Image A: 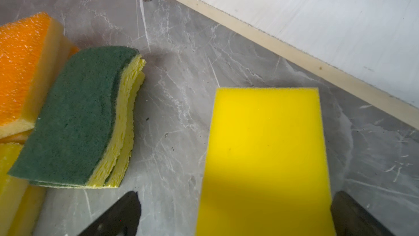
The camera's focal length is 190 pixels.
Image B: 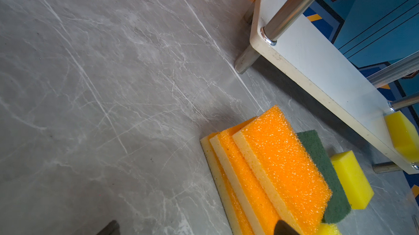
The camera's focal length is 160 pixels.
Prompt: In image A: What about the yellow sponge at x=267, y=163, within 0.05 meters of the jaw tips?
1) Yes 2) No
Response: 1

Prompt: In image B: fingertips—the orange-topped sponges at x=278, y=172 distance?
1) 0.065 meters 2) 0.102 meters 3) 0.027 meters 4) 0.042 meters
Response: 2

